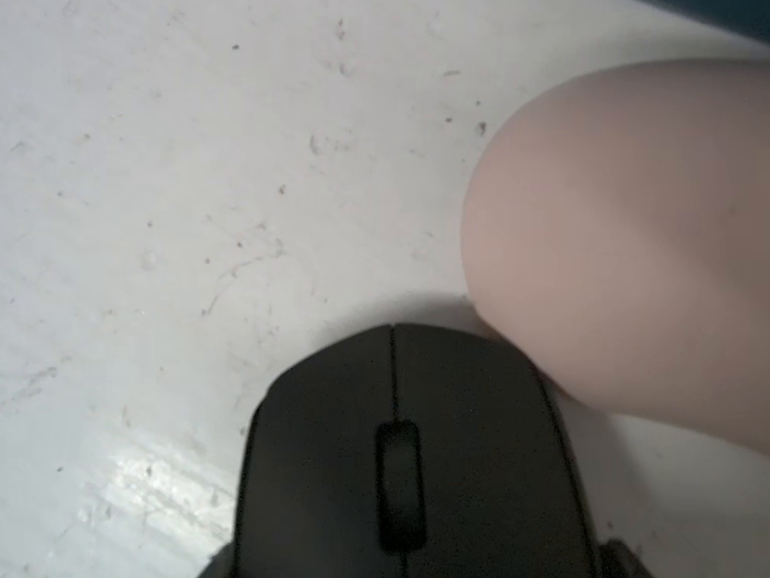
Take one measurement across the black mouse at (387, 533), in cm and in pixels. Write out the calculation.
Real size ~ 5.5 cm
Edges: (235, 533), (592, 533)
Size in the image = 592 - 235 = 357 px
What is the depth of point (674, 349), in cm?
7.2
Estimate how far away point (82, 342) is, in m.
0.107
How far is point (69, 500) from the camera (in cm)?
10.4
